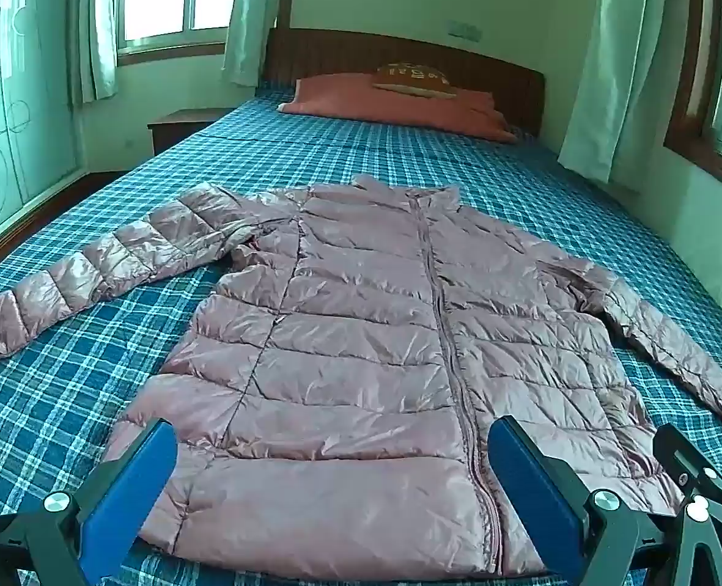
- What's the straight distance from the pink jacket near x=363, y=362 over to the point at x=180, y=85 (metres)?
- About 2.548m apart.
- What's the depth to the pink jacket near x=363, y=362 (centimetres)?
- It's 33.4cm away.
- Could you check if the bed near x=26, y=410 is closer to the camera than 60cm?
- yes
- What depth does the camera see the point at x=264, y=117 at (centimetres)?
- The depth is 139.9cm.
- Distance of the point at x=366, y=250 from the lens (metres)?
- Around 0.501m.
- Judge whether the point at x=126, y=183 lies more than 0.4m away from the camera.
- yes
